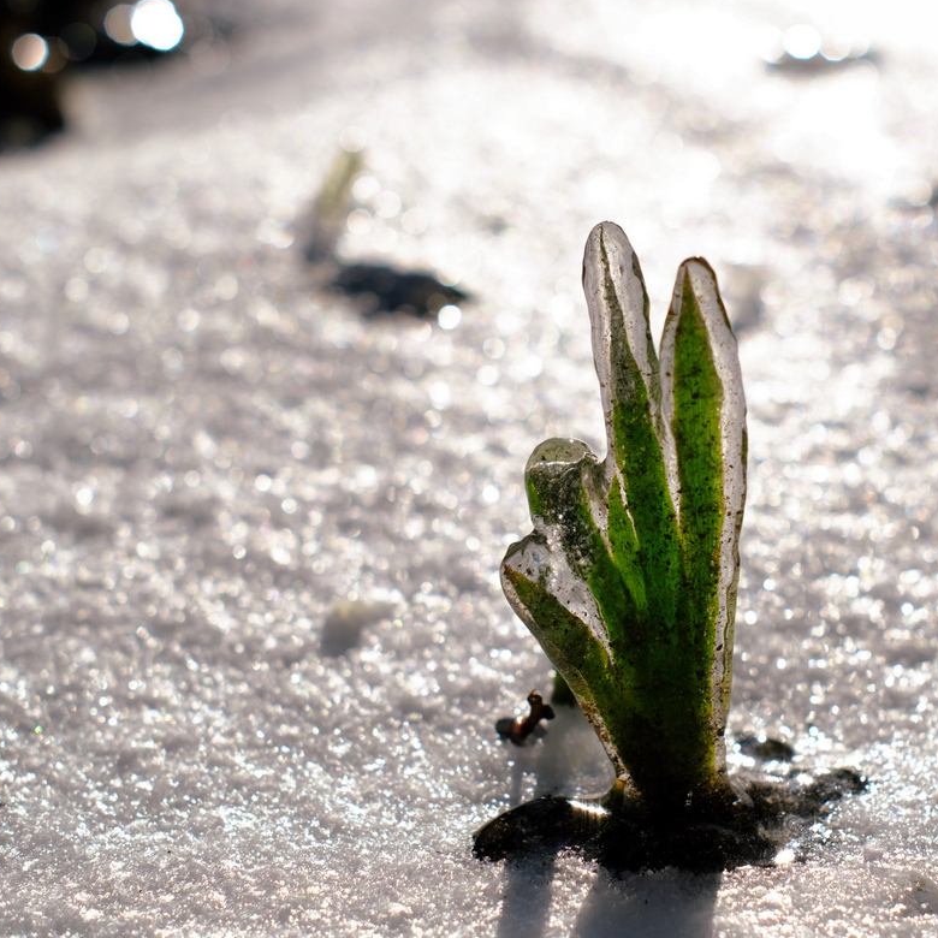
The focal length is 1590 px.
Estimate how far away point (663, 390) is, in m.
0.209
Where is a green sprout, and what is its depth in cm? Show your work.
Location: (643, 534)
Endpoints: (622, 231), (643, 812)
Span in pixels = √((643 − 622)² + (812 − 231)²) = 581 px
Real span ≈ 7.8 cm
Distance from the camera = focal length × real span / span in pixels = 1590 × 7.8 / 581 = 21.3 cm
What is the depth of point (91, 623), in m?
0.264
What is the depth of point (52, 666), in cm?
25.3
